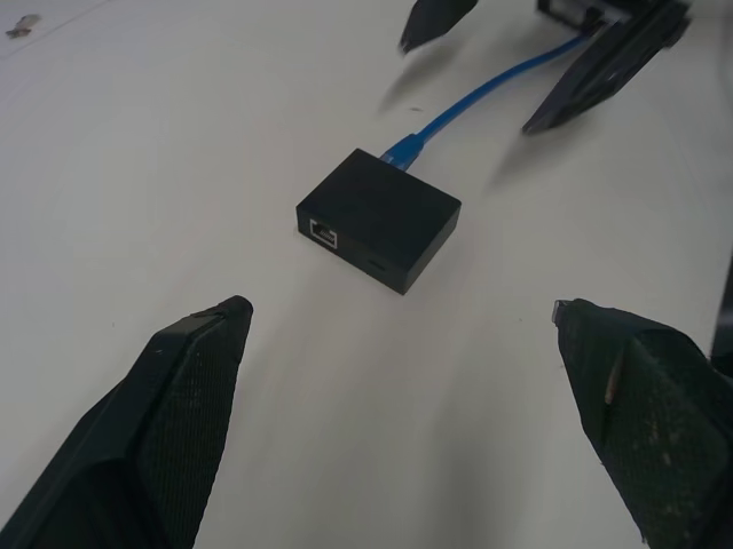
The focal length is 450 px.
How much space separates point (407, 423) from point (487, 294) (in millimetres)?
62

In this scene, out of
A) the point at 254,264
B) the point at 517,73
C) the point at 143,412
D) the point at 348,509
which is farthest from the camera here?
the point at 517,73

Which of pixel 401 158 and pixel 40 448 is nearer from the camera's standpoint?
pixel 40 448

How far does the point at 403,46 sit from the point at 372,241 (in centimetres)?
11.7

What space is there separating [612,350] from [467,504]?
0.281ft

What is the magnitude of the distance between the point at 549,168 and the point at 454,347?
0.11 m

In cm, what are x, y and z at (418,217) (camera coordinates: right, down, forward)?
(2.1, -2.4, 18.3)

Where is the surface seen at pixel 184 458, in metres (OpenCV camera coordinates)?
(-0.028, 0.028, 0.069)

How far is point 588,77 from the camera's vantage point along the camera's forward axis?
17.5cm

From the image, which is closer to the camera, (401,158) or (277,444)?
(277,444)

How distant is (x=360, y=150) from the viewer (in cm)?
20.1

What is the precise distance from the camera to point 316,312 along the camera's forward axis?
175mm

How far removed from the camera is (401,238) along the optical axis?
7.01 inches

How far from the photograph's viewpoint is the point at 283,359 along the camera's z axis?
0.533ft

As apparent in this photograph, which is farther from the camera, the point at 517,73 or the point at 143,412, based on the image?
the point at 517,73

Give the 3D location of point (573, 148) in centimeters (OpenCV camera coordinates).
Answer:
(10.3, -6.4, 22.3)

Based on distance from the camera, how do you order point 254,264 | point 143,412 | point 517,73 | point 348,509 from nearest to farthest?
point 143,412 → point 348,509 → point 254,264 → point 517,73

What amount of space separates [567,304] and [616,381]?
2.6 centimetres

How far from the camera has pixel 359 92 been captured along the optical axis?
238 millimetres

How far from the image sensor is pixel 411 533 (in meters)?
0.13

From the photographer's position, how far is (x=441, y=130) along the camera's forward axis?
22.7cm

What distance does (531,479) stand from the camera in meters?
0.14

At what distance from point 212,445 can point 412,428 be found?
0.283 feet
